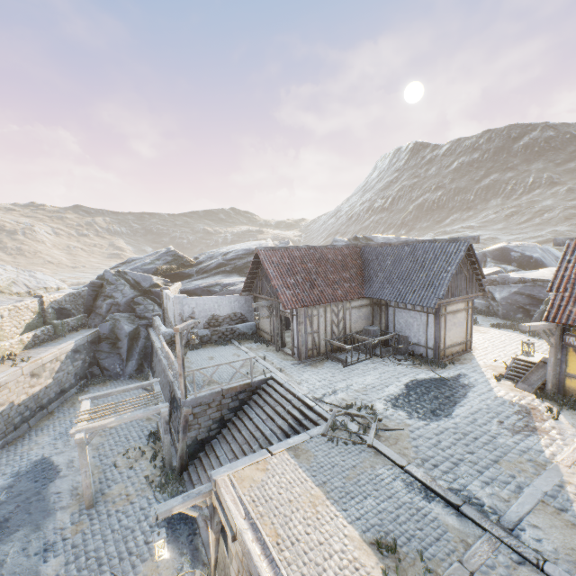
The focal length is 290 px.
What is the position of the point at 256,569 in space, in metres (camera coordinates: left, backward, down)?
(0.57, -5.28, 5.15)

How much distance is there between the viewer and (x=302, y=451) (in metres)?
8.42

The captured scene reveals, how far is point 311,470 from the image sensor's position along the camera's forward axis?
7688mm

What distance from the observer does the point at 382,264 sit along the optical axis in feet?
56.9

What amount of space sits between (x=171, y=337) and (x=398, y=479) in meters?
14.7

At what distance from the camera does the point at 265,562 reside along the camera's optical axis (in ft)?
17.7

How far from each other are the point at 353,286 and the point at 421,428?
899 centimetres

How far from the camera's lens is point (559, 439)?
845cm

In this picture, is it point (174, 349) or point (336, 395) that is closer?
point (336, 395)

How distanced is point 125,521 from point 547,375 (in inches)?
630

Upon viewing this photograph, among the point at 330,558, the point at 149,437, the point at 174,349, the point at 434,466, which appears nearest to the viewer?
the point at 330,558

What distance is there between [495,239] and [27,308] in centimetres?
6885

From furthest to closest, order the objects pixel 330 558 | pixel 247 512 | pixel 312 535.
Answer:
pixel 247 512, pixel 312 535, pixel 330 558

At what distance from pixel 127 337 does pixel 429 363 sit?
69.2 feet

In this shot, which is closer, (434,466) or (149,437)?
(434,466)

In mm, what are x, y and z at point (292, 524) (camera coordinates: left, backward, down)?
(-87, -6195, 5082)

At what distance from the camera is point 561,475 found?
23.4 ft

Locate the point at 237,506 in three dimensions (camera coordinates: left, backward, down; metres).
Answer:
(1.17, -6.65, 5.04)

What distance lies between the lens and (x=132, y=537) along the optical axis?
941 cm

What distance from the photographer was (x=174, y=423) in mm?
13508

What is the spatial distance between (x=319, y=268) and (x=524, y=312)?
16388mm

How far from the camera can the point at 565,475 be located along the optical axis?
7.15 meters

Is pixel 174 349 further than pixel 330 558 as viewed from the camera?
Yes
